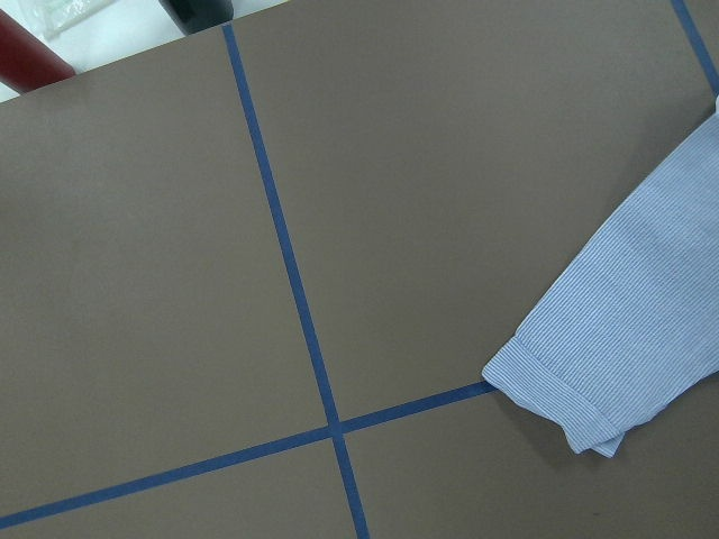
How far from the camera would you say point 530,294 is? I need it in millimetres. No need to be exact. Number only. 438
How far from the camera would you say point 200,72 is? I need it in millimetres. No need to be exact. Number only. 504
How far from the camera would you say point 331,313 is? I need it in millimetres. No need to be exact. Number only. 454
How far from the camera would you say point 634,430 is? I need it in millimetres. No need to be exact. Number only. 413
How far from the camera would you say point 540,355 is? I need it in millimetres. No need to be exact. Number only. 424
How far from the camera would you say point 270,23 is? I need it in millimetres. No need to be exact. Number only. 504
what depth is point 534,495 at
I need it in millimetres. No need to be exact. Number only. 414
Estimate, in the real 3D scene, the distance from point 534,495 to point 540,355. I need it in millimetres. No need to be exact. Number only. 111
